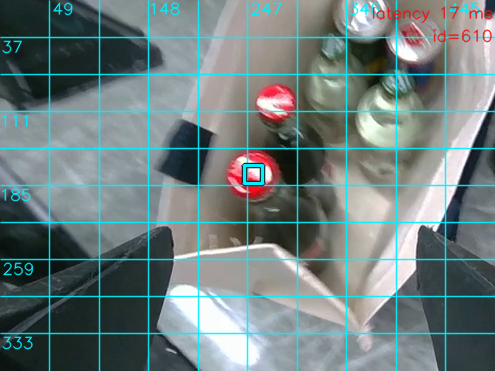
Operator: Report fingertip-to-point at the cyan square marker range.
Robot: 3.0 inches from the fingertips.
